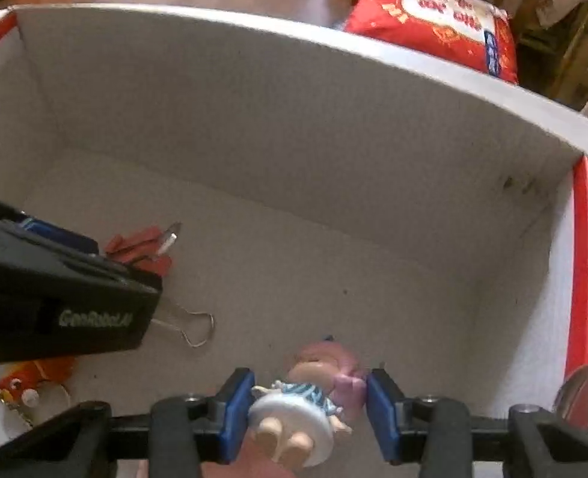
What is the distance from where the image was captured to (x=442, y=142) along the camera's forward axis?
0.178 m

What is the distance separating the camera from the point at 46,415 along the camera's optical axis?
0.178 metres

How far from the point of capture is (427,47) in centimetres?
72.1

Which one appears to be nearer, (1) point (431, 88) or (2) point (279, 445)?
(2) point (279, 445)

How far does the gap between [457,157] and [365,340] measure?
98 mm

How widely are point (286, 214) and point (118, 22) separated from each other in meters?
0.136

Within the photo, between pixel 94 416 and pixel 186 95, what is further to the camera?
pixel 186 95

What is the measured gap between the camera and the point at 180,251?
0.232 m

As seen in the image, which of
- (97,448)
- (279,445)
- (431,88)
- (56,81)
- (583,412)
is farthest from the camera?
(56,81)

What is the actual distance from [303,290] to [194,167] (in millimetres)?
92

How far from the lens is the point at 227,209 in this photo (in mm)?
247

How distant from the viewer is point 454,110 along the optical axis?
0.165 m

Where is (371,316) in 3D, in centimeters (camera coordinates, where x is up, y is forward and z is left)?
(-3.9, 22.0, -3.9)

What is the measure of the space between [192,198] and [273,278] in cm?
6.8

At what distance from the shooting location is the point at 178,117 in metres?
0.220

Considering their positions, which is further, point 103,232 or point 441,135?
point 103,232

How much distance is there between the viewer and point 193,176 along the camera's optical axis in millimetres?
252

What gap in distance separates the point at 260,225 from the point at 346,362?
0.117 metres

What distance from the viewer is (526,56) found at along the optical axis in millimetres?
1604

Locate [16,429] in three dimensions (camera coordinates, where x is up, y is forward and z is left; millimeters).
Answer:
(-90, 175, 138)

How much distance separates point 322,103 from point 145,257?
0.112m

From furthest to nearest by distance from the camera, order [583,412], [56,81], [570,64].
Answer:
[570,64]
[56,81]
[583,412]

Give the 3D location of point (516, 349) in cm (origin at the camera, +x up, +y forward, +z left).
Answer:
(-4.1, 15.2, -8.5)
